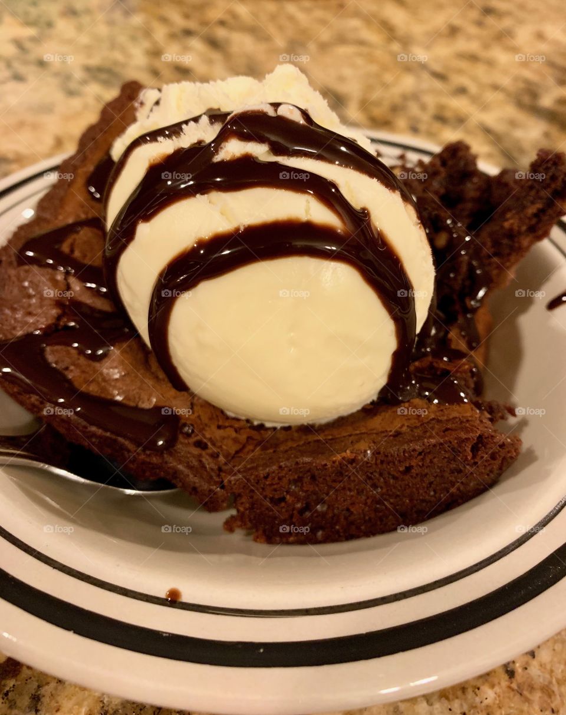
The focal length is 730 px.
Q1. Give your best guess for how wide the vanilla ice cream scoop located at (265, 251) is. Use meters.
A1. 0.066 metres

